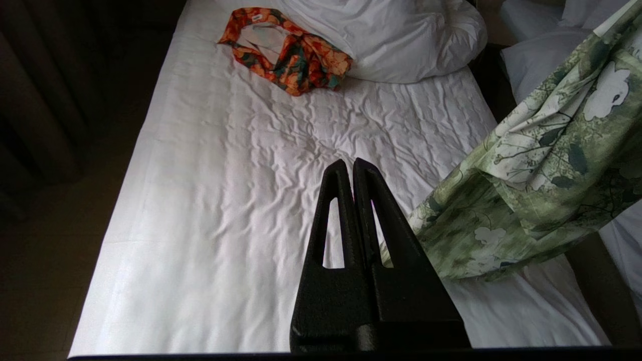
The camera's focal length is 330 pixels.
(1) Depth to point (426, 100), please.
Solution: It's about 1.179 meters away.
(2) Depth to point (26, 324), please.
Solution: It's about 1.053 meters away.
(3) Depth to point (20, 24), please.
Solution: It's about 1.067 meters away.
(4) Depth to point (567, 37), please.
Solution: It's about 1.611 meters away.
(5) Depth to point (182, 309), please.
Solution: It's about 0.617 meters away.
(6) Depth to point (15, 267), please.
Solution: It's about 1.143 meters away.
